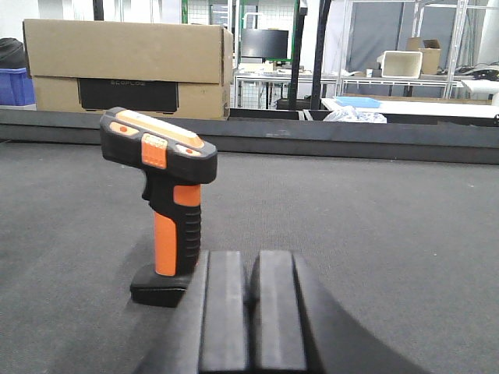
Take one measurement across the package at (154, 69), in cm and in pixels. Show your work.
Actual size ≈ 49.8 cm
Endpoints: (28, 65), (231, 73)
Size in pixels = √((231 − 28)² + (73 − 65)²) = 203 px
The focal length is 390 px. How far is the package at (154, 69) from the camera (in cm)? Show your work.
Distance = focal length × actual size ÷ size in pixels = 390 × 49.8 ÷ 203 = 95.7 cm
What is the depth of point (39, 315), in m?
0.36
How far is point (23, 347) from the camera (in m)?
0.32
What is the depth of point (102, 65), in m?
0.95
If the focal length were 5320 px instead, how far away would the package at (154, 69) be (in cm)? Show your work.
Distance = focal length × actual size ÷ size in pixels = 5320 × 49.8 ÷ 203 = 1305.1 cm
